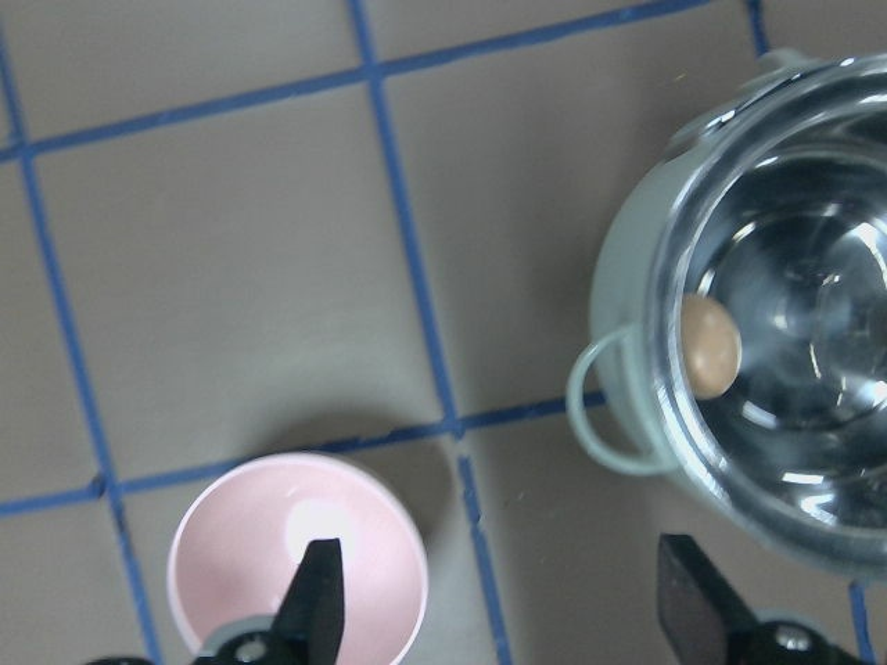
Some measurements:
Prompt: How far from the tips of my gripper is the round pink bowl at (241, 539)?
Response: Looks like 0.294 meters.

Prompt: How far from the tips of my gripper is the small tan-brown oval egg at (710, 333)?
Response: Looks like 0.238 meters.

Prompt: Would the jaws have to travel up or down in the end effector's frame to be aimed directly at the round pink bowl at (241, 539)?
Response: To aim directly at the round pink bowl at (241, 539), the end effector must shift, in its own frame, down.

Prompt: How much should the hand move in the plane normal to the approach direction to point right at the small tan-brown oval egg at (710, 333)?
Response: It's 0.129 meters to the right and 0.037 meters up.

